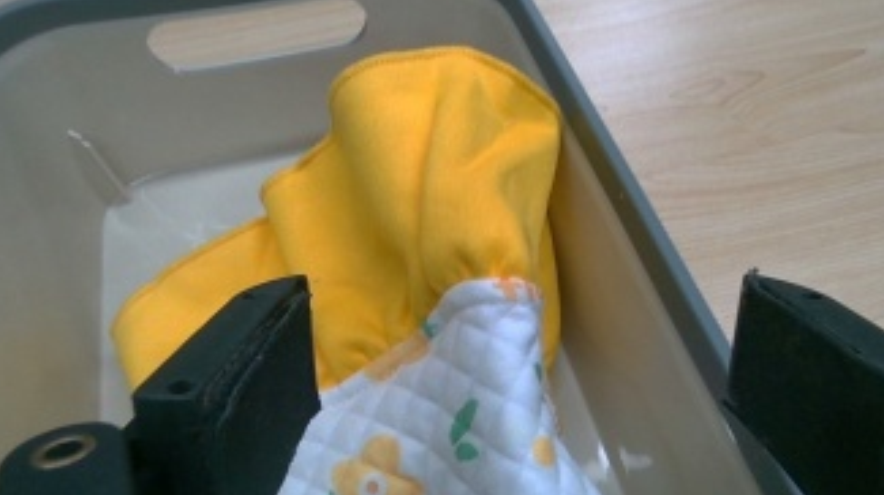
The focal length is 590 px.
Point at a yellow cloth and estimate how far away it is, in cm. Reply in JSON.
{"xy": [409, 205], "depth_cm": 15.9}
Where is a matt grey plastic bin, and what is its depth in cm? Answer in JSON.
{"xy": [72, 142], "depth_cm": 23.2}
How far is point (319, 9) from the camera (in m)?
0.24
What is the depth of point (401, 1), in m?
0.23
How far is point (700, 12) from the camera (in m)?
0.35
